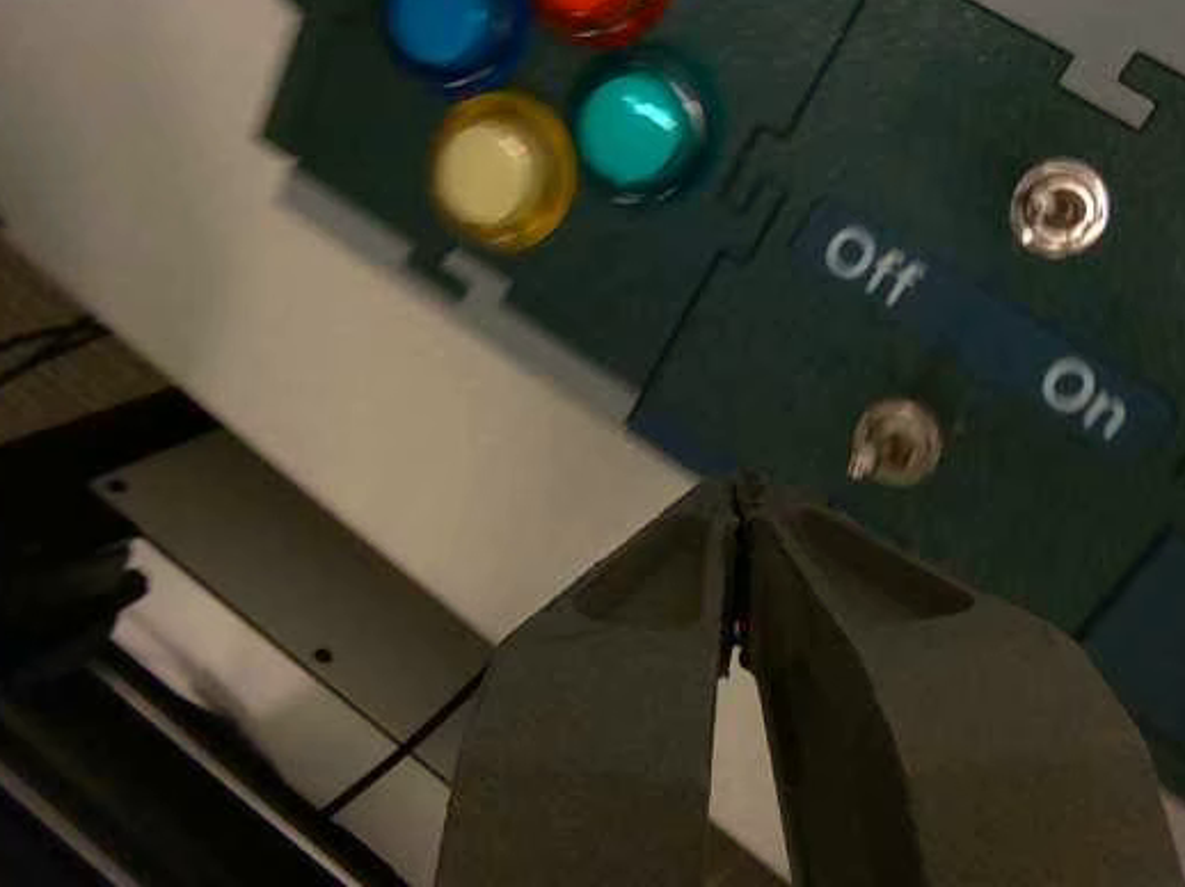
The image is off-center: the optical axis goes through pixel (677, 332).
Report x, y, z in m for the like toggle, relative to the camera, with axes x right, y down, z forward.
(0.067, -0.022, 0.170)
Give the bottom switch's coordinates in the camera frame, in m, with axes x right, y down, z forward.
(0.042, 0.022, 0.190)
